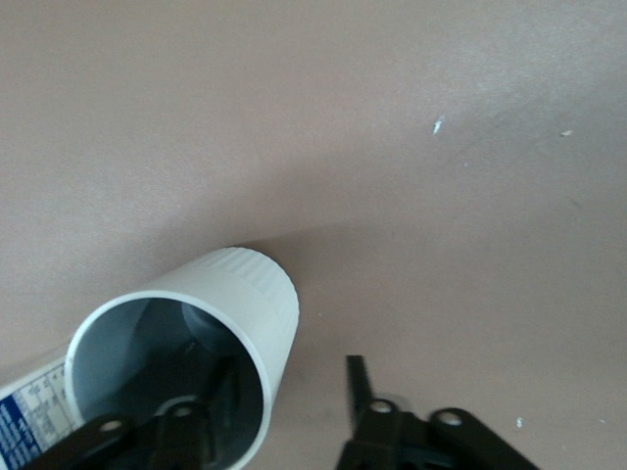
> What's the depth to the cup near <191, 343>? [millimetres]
219 millimetres
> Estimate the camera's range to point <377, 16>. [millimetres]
198 millimetres
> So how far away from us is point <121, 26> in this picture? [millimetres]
212 millimetres
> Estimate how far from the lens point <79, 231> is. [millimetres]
238 millimetres
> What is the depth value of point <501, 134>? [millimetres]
201 millimetres
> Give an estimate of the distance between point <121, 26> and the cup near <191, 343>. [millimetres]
185 millimetres
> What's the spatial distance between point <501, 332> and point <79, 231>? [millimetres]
263 millimetres
